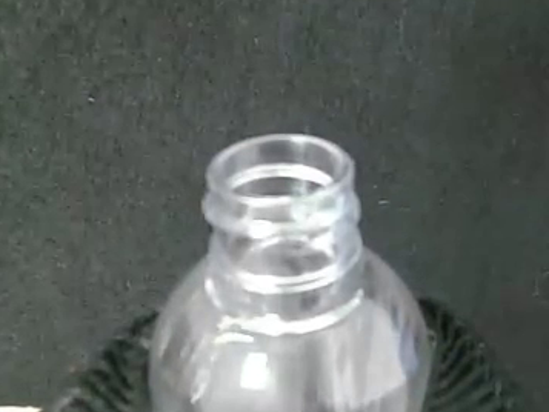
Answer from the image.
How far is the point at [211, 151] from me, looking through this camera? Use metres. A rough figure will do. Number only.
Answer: 0.22
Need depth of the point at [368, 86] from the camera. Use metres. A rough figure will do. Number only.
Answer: 0.21
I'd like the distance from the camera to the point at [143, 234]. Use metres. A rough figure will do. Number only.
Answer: 0.22
